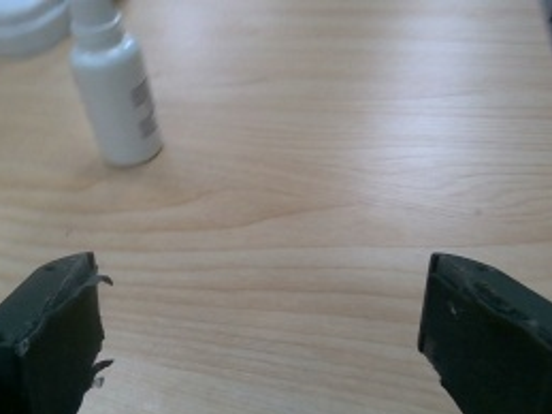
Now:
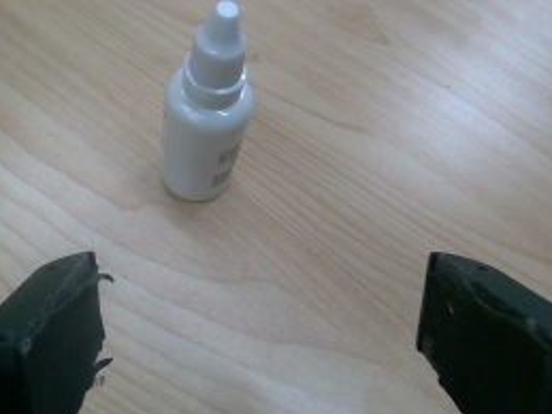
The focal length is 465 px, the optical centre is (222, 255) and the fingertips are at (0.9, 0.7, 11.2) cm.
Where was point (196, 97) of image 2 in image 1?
[90, 45]
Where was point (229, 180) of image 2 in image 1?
[159, 135]
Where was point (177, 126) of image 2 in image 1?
[88, 80]
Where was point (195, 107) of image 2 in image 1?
[91, 53]
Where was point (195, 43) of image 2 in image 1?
out of view
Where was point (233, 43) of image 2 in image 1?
out of view
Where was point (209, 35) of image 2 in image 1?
out of view
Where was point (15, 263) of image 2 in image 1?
out of view
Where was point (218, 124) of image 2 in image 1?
[115, 58]
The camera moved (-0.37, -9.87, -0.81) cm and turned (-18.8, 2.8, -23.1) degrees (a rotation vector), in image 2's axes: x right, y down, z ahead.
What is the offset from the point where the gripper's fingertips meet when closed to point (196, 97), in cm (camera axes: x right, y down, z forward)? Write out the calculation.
In image 1: (90, 45)
Lens distortion: small
Without the rotation = (90, 45) rotated by (18.8, -2.8, 23.1) degrees = (183, -237)
Parallax in y = -237 − 97 = -334 px
Pixels from centre = -237 − 255 = -492 px
Depth = (focal length × move down − pixels from centre × move ahead) ÷ parallax = (465 × (-9.87) − (-492) × (-0.81)) ÷ (-334) = (-4589.55 − 398.52) ÷ (-334) = -4988.07 ÷ (-334) = 14.9 cm
Right of the camera = (x − centre x) × depth ÷ focal length = (196 − 222) × 14.9 ÷ 465 = -0.8 cm
Down from the camera = (y − centre y) × depth ÷ focal length = (97 − 255) × 14.9 ÷ 465 = -5.1 cm
Offset = (right, down, depth) − fingertips = (-0.8, -5.1, 14.9) − (0.9, 0.7, 11.2) = (-1.7, -5.8, 3.7) cm
Is that point where the fingertips would close? no
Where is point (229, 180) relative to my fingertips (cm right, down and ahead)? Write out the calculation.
In image 1: (159, 135)
Lens distortion: small
Without the rotation = (159, 135) rotated by (18.8, -2.8, 23.1) degrees = (219, -71)
Parallax in y = -71 − 180 = -251 px
Pixels from centre = -71 − 255 = -326 px
Depth = (focal length × move down − pixels from centre × move ahead) ÷ parallax = (465 × (-9.87) − (-326) × (-0.81)) ÷ (-251) = (-4589.55 − 264.06) ÷ (-251) = -4853.61 ÷ (-251) = 19.3 cm
Right of the camera = (x − centre x) × depth ÷ focal length = (229 − 222) × 19.3 ÷ 465 = 0.3 cm
Down from the camera = (y − centre y) × depth ÷ focal length = (180 − 255) × 19.3 ÷ 465 = -3.1 cm
Offset = (right, down, depth) − fingertips = (0.3, -3.1, 19.3) − (0.9, 0.7, 11.2) = (-0.6, -3.8, 8.1) cm
Is that point where the fingertips would close? no
